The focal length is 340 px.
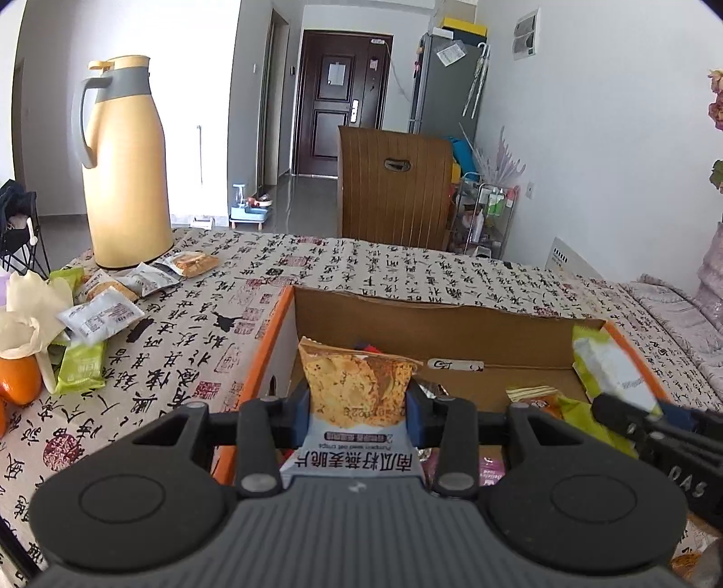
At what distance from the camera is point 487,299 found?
44.8cm

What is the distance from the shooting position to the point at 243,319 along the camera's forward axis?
347mm

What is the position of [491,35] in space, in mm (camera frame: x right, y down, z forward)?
(1136, -2267, 2057)

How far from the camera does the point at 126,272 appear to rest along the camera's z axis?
397 mm

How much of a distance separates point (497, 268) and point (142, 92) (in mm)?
630

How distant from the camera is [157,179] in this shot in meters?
0.403

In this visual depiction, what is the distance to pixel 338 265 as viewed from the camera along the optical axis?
0.478 meters

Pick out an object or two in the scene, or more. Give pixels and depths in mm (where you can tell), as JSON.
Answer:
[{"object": "crumpled tissue", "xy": [27, 312]}, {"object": "orange-and-white oat crisp packet", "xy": [357, 389]}, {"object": "tall yellow thermos jug", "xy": [124, 168], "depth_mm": 350}, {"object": "wooden chair", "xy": [393, 186], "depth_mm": 1029}]

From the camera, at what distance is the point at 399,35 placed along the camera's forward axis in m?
3.395

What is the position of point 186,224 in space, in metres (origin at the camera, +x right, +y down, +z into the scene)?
(-1.441, -0.645, 2.525)

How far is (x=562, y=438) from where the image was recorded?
7.4 centimetres

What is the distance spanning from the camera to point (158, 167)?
1.314 ft

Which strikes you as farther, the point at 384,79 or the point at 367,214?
the point at 384,79

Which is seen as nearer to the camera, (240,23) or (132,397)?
(132,397)

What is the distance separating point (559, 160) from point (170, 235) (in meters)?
1.663

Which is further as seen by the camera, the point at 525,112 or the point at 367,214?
the point at 525,112

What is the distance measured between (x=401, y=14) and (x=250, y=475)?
16.288ft

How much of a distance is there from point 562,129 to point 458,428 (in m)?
1.782
